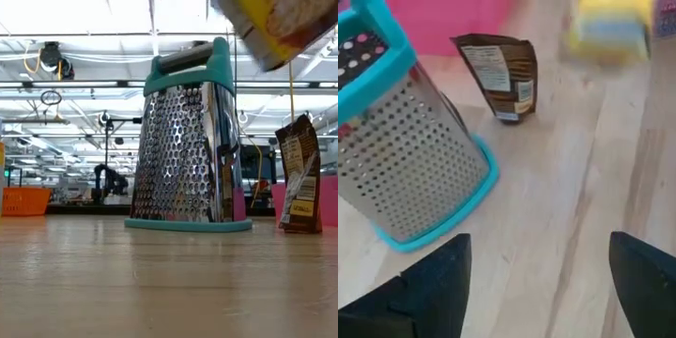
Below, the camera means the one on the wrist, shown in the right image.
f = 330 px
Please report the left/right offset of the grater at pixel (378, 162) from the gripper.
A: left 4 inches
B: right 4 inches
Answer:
A: left 4 inches
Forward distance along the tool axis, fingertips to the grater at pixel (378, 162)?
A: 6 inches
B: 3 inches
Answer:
A: 6 inches
